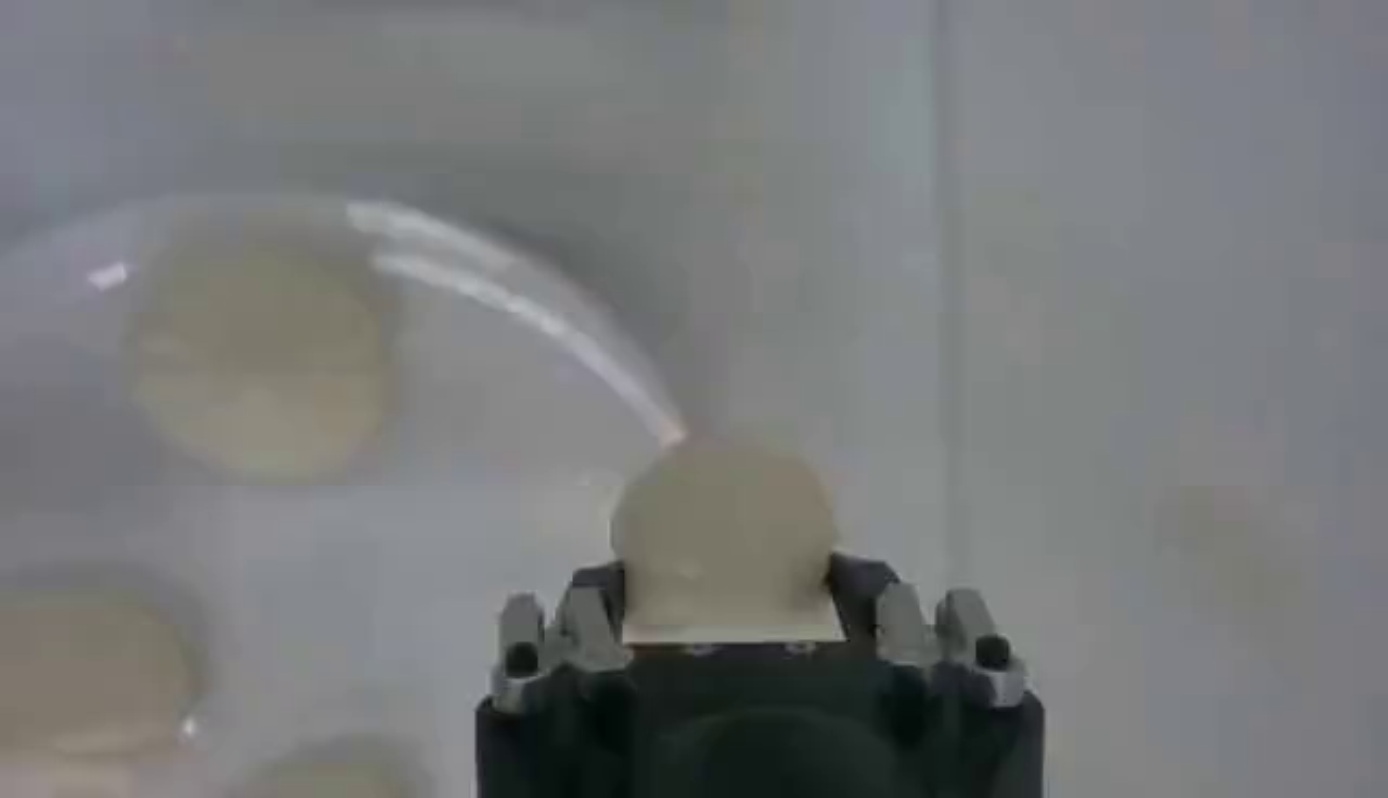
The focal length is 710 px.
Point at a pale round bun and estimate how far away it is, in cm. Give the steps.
Pixel: (256, 341)
Opposite edges: (258, 256), (258, 480)
Apparent size = 480 - 256 = 224 px
Actual size: about 8.0 cm
Distance = focal length * actual size / apparent size = 710 * 8.0 / 224 = 25.4 cm
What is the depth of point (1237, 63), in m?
0.517
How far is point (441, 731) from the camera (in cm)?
28.2
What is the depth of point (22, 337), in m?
0.220
